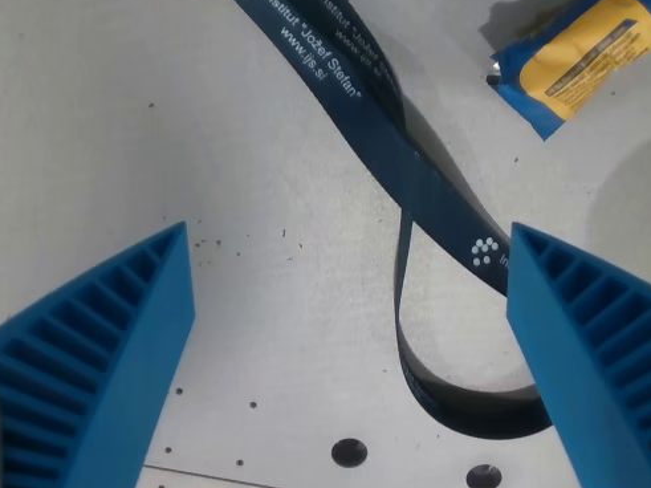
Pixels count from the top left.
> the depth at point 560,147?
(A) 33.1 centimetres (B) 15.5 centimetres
A
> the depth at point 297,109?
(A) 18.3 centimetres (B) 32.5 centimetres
B
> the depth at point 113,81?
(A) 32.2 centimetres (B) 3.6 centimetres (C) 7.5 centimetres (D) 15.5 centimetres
A
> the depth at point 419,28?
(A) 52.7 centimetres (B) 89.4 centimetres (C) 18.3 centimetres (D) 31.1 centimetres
D
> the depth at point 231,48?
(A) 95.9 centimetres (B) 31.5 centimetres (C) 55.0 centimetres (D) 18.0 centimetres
B
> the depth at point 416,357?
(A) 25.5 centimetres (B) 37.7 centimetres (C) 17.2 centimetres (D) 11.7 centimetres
B
